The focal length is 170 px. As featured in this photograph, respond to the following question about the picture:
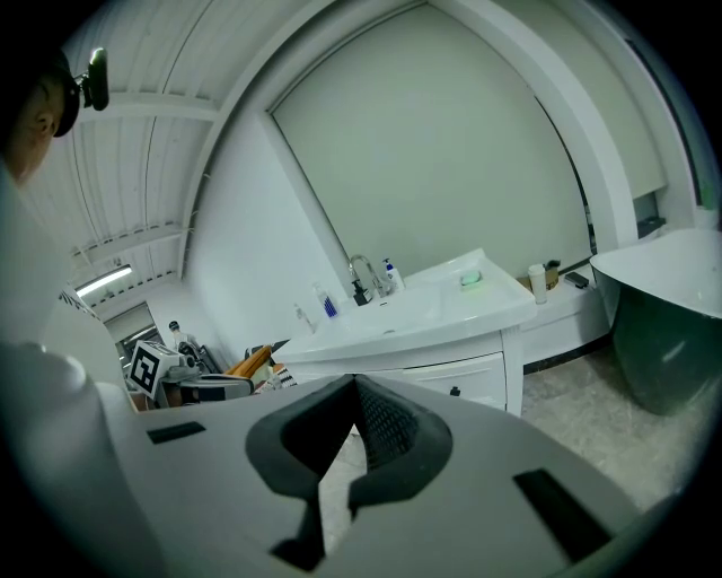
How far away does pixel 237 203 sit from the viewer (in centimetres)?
123.2

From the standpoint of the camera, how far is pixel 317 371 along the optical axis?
2.293 ft

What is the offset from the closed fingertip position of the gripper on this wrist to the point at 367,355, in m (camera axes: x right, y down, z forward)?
(0.036, 0.137, 0.373)

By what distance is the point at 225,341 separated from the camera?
267.2 centimetres

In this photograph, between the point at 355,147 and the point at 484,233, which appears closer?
the point at 484,233

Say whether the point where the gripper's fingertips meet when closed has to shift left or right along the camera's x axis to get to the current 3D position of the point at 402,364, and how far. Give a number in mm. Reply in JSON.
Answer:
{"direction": "right", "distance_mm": 144}

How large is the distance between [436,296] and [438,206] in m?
0.523

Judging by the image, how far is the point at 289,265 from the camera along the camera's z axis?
1.189 meters

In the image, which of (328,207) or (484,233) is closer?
(484,233)

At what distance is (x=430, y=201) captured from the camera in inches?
32.92

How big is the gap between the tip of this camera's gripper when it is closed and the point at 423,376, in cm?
46.6

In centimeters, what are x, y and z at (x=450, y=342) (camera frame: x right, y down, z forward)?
(24.2, 13.6, 39.8)

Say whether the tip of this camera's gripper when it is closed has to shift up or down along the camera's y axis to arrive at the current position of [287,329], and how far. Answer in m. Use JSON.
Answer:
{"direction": "down", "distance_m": 0.309}

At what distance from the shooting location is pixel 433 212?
85.2 centimetres

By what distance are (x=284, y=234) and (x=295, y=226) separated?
0.383 ft

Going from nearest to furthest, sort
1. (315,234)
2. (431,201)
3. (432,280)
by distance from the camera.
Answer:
(432,280) < (431,201) < (315,234)

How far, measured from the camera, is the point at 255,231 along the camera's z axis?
1.236 meters

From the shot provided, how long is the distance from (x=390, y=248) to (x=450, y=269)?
415mm

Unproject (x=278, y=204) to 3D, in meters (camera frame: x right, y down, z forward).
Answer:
(-0.549, -0.592, 1.047)

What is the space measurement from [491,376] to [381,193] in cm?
101.1

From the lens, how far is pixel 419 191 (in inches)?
33.01

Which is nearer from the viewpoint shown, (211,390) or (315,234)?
(211,390)

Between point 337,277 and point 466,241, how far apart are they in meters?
0.783

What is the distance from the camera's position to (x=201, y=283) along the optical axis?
2.334 meters

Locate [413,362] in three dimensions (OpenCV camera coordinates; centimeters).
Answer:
(16.6, 21.6, 46.8)

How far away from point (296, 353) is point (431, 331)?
21.19 inches

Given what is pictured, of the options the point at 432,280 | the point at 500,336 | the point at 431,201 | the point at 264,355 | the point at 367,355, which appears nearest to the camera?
the point at 500,336
